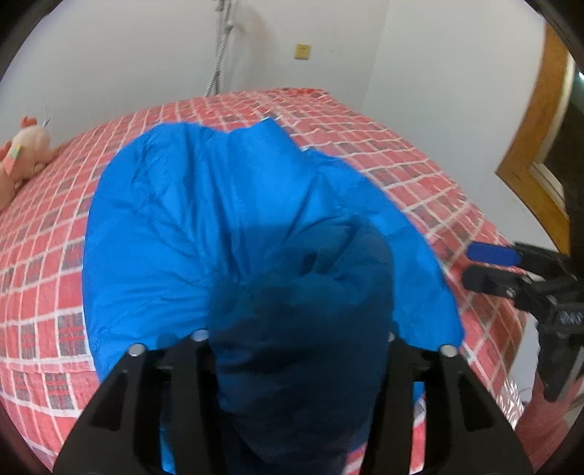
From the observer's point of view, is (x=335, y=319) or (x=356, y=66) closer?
(x=335, y=319)

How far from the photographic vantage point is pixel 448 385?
0.04 metres

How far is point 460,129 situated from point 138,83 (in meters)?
1.59

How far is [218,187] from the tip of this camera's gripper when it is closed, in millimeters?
96

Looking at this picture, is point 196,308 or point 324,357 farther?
point 196,308

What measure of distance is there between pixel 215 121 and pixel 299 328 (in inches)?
19.59

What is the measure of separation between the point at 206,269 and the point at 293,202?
2.86 inches

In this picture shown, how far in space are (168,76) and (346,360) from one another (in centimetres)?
117.8

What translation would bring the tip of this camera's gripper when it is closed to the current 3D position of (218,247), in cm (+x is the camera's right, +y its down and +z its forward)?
(-4.8, -3.0, 0.9)

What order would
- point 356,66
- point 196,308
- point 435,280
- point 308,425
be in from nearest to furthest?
point 308,425 < point 196,308 < point 435,280 < point 356,66

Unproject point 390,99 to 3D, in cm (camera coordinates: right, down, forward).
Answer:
(61.1, -89.1, 112.2)

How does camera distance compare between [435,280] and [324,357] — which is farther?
[435,280]

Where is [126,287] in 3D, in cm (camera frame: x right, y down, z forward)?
(-10.4, 2.9, 10.9)

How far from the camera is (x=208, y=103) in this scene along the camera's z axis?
1.746ft

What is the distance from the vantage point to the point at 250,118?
454mm

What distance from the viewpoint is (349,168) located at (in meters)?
0.21

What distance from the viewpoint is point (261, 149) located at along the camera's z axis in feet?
0.54

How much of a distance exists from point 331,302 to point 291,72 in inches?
50.84

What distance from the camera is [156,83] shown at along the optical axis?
2.286 ft

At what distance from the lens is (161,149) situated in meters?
0.15

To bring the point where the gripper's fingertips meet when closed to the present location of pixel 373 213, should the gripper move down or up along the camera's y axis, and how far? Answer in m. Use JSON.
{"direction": "up", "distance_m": 0.057}

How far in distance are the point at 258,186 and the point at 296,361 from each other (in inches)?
4.83

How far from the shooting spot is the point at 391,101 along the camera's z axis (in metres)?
1.11

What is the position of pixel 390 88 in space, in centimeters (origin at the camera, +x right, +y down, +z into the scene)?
(60.6, -95.6, 107.4)

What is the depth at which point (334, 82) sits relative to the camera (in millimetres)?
1102

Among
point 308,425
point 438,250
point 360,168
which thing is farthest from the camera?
point 360,168

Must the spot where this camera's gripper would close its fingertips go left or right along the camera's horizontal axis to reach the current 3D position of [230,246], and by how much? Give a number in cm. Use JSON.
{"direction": "left", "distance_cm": 4.1}
